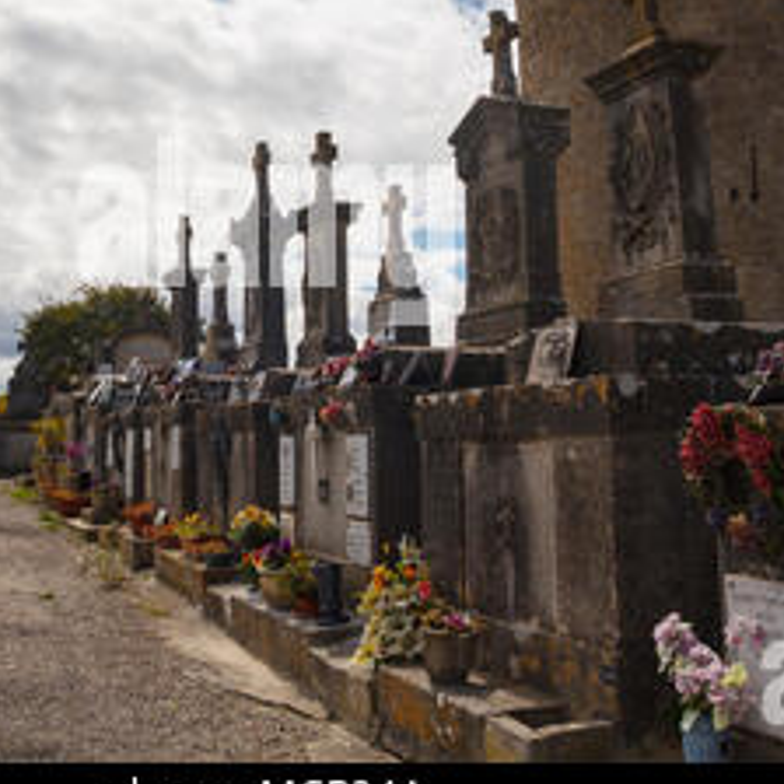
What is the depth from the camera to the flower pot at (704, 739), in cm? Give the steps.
Opposite edges: (704, 709), (704, 763)
Actual size across the view ≈ 21.4 cm
Size in the image = 763 - 709 = 54 px
Focal length ≈ 1000 px
Distance from the camera = focal length · actual size / size in the image = 1000 · 21.4 / 54 = 396.3 cm
